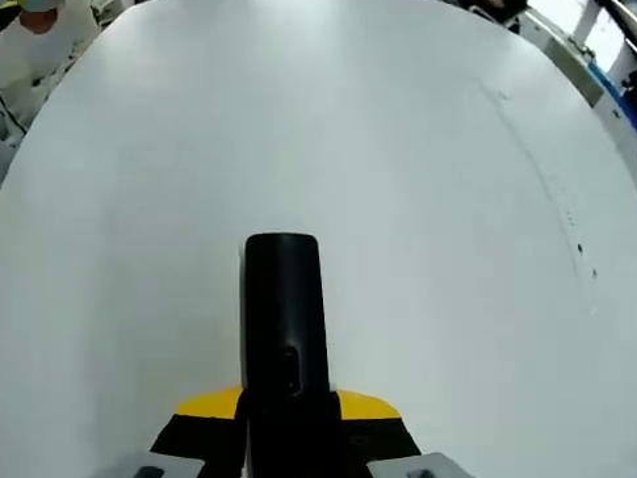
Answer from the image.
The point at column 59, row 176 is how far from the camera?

Approximately 16 cm

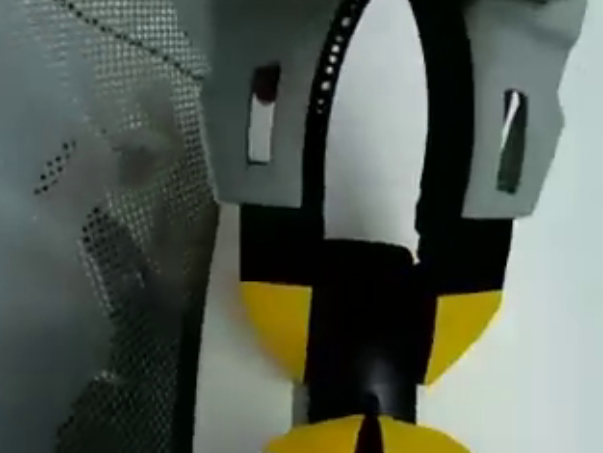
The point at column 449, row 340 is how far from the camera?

Approximately 12 cm

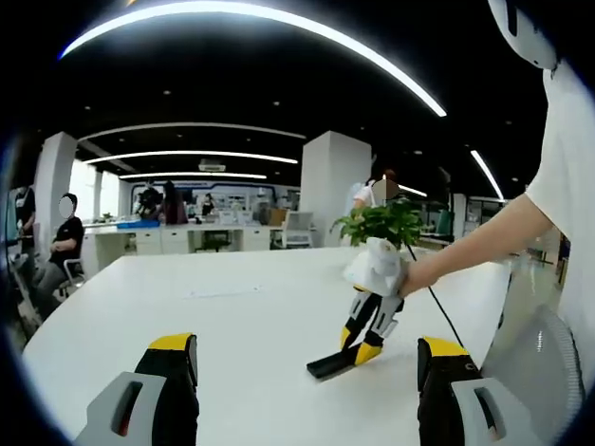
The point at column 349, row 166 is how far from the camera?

Approximately 323 cm

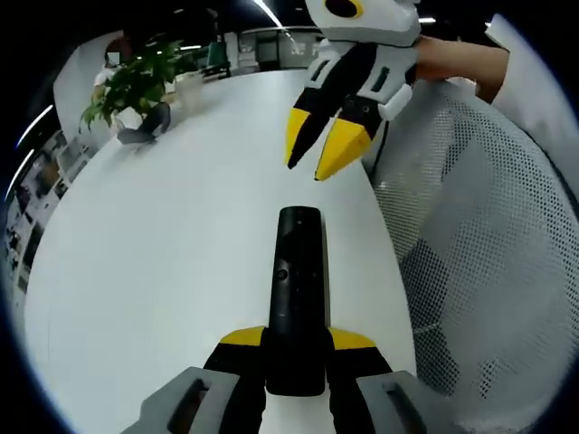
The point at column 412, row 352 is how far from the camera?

Approximately 11 cm

